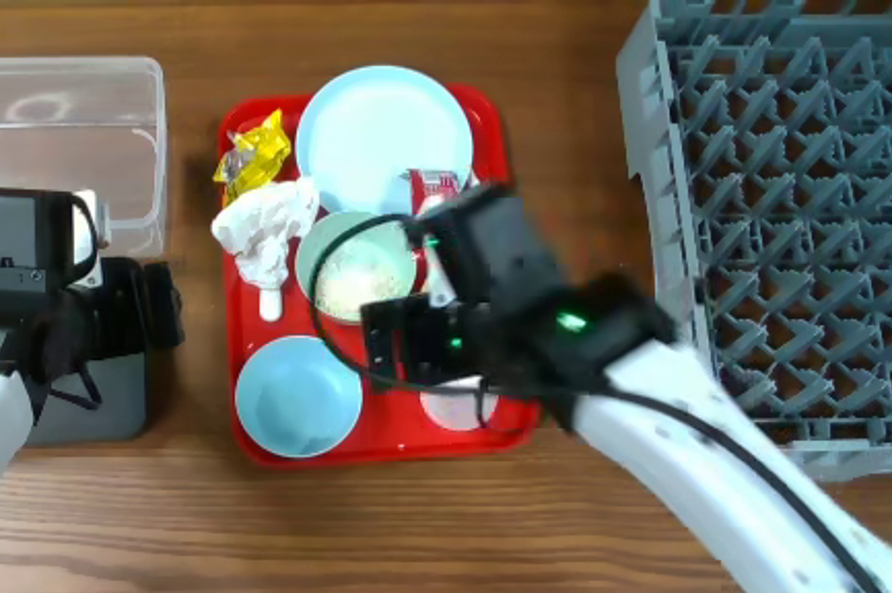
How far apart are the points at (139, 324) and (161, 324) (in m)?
0.023
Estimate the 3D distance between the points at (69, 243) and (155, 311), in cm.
11.7
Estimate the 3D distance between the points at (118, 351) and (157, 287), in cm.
6.0
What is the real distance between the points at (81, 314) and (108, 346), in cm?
6.1
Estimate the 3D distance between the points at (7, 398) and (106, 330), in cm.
19.4
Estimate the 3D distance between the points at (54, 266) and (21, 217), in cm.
4.3
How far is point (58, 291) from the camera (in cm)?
67.7
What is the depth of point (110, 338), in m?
0.730
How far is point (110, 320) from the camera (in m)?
0.723
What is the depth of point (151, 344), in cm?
74.3
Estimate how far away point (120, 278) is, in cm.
72.1
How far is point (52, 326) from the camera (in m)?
0.579
